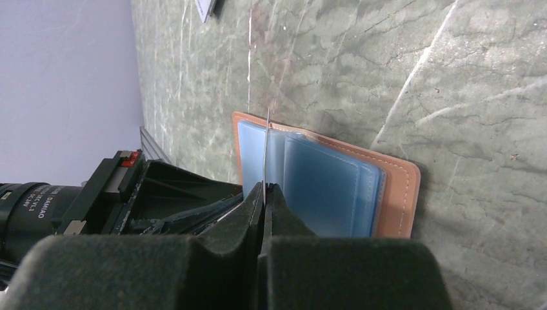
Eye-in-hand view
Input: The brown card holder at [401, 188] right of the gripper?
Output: yes
